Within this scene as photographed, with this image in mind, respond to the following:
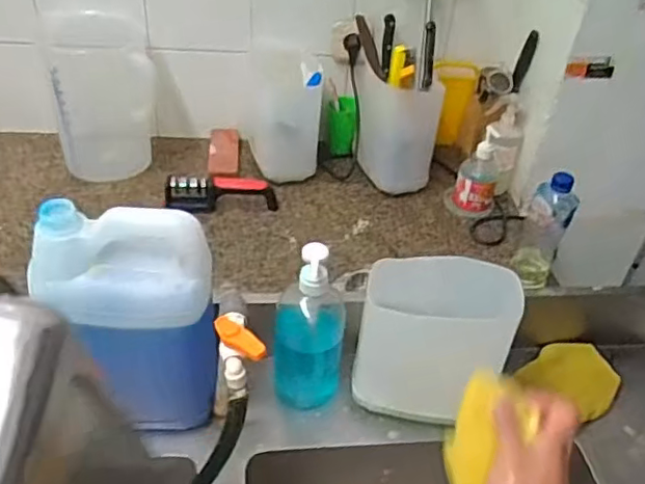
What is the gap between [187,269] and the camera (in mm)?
673

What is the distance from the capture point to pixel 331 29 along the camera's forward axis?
1.241 metres

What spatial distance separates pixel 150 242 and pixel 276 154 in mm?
583

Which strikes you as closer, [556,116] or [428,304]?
[428,304]

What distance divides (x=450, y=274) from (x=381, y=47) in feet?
2.041

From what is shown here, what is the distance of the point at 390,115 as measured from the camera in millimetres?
1156

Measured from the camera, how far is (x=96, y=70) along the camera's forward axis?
1113mm

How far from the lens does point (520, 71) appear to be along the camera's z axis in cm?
120.0

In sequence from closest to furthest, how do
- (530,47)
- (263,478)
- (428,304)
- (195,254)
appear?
1. (195,254)
2. (428,304)
3. (263,478)
4. (530,47)

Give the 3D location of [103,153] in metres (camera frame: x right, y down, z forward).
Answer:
(-0.421, -0.170, 1.208)

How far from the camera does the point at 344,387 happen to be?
2.822ft

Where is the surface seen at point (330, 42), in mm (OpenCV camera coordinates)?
(17, -397, 1251)

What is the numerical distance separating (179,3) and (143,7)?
0.066 m

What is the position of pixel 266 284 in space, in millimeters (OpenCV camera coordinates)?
(-91, 68, 1009)

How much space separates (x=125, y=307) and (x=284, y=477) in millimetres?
529

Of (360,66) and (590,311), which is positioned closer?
(590,311)

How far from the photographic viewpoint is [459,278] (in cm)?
76.8

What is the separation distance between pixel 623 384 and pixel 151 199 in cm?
86.3

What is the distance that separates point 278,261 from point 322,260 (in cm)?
33.9

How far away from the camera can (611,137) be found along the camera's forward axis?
115.4 centimetres

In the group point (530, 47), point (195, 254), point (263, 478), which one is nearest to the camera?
point (195, 254)

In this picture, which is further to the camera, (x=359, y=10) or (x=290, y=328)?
(x=359, y=10)

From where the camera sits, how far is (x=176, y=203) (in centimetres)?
114.1
